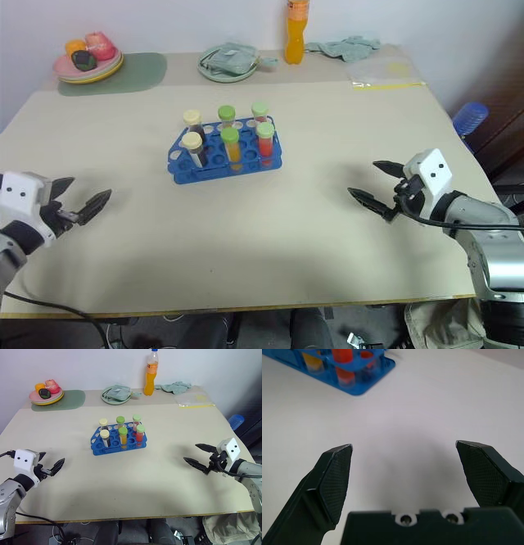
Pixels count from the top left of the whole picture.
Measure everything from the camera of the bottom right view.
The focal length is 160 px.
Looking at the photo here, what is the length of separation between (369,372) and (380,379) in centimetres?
2.1

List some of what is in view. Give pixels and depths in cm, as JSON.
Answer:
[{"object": "rack", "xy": [356, 385], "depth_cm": 26.2}]

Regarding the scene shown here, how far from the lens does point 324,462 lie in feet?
0.234

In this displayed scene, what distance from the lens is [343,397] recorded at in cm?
25.0

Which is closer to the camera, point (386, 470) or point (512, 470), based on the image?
point (512, 470)

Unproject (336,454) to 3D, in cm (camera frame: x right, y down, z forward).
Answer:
(-2.7, 0.4, 7.8)

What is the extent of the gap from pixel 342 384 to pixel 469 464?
0.747 feet

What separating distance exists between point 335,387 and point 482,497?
0.259m

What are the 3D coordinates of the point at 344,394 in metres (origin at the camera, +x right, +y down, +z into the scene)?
(-0.074, -0.082, 0.255)

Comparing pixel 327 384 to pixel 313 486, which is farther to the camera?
pixel 327 384

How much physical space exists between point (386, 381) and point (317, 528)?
0.263 metres

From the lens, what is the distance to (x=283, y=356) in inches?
10.63

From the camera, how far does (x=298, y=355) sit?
0.254 metres

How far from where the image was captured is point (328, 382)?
259 mm

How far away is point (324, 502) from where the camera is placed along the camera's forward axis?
64 mm

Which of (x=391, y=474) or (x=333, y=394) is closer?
(x=391, y=474)

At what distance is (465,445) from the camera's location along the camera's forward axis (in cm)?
9.1

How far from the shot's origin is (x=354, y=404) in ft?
0.797
